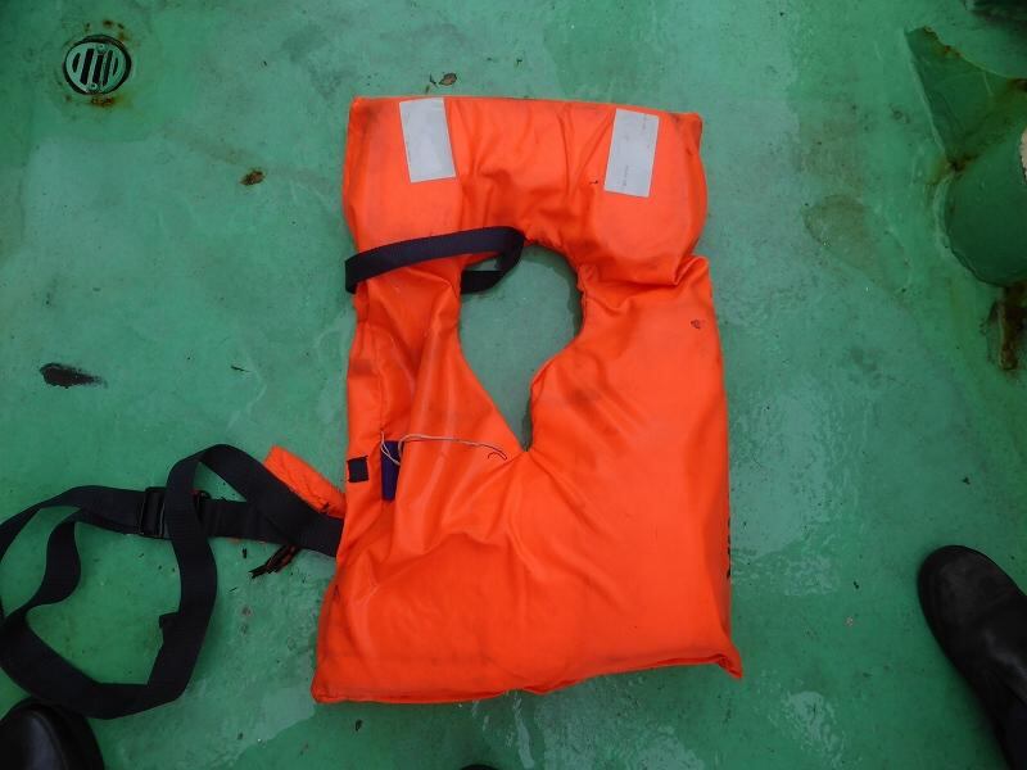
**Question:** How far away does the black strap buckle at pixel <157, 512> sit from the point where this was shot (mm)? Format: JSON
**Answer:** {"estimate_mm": 1073}

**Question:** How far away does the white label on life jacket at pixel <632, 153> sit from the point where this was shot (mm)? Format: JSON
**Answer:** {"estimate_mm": 1047}

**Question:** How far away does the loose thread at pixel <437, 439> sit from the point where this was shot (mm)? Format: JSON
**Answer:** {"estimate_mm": 1006}

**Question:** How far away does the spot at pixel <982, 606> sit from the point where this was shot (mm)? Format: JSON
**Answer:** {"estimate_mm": 1096}

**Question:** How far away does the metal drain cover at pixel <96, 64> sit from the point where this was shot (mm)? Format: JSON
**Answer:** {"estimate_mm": 1182}

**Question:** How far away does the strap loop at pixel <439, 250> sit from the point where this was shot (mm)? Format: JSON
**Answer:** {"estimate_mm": 1022}

